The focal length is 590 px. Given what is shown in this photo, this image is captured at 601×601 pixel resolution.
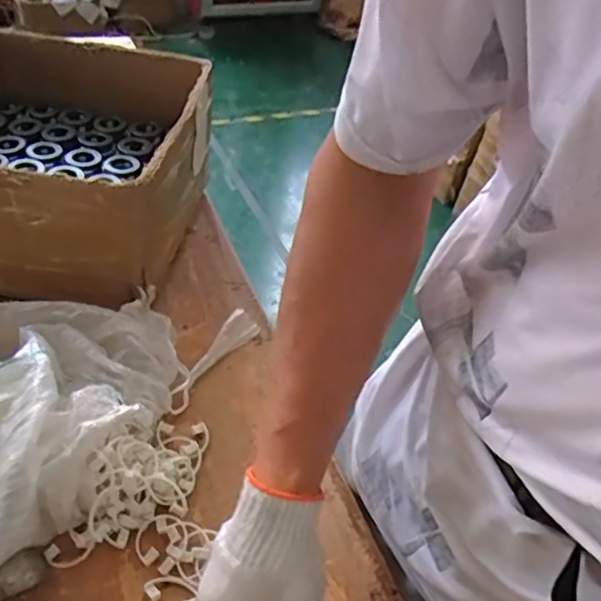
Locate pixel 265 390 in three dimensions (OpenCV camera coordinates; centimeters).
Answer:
(-3.7, 9.4, 60.8)

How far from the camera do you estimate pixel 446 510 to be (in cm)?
39.8

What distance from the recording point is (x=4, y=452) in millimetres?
400

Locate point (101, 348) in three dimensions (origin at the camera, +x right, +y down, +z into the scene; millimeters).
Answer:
(-185, 44, 532)

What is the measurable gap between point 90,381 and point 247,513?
0.240m

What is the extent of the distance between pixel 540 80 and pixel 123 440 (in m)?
0.387

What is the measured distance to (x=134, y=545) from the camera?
1.517ft

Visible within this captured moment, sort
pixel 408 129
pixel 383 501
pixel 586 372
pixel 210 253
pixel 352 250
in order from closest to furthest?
pixel 586 372 → pixel 408 129 → pixel 352 250 → pixel 383 501 → pixel 210 253

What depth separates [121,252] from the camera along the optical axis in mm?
602

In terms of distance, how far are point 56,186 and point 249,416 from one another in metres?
0.286

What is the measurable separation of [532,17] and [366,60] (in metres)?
0.113

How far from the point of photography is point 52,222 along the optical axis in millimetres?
572

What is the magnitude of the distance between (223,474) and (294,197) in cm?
194.8

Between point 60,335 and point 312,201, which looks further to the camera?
point 60,335

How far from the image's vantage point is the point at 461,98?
31.1cm

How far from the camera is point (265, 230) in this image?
2233 mm

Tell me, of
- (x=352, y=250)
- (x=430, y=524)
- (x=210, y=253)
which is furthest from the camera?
(x=210, y=253)

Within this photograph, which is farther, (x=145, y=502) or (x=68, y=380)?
(x=68, y=380)

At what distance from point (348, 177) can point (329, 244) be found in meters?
0.041

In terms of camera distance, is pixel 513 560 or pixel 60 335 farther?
pixel 60 335

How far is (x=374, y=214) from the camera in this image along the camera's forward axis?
14.82 inches

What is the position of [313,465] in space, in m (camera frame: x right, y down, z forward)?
(0.008, 0.103, 0.363)

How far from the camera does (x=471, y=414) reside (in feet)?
1.151
